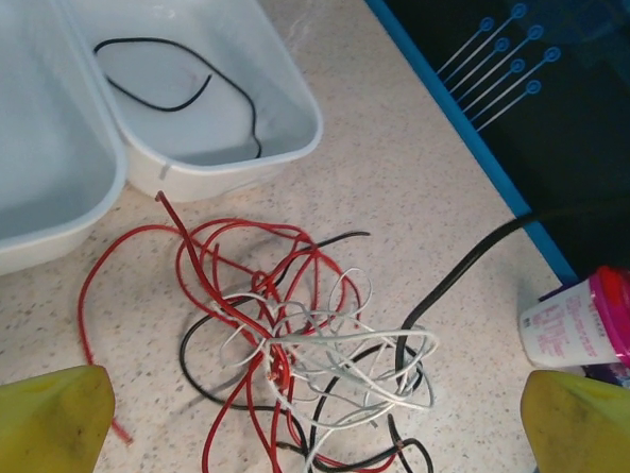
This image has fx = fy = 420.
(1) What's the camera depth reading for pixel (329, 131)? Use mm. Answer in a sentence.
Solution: The z-distance from the camera to pixel (329, 131) is 443 mm.
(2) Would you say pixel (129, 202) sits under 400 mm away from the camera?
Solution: Yes.
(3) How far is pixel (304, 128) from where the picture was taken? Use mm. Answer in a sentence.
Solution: The camera sees pixel (304, 128) at a depth of 348 mm.
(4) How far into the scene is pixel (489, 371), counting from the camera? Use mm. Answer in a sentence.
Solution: The distance from the camera to pixel (489, 371) is 403 mm.
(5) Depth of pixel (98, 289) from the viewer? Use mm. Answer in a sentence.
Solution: From the viewpoint of this photo, pixel (98, 289) is 258 mm away.
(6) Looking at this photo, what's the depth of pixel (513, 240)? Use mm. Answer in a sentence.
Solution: By my estimate, pixel (513, 240) is 533 mm from the camera.
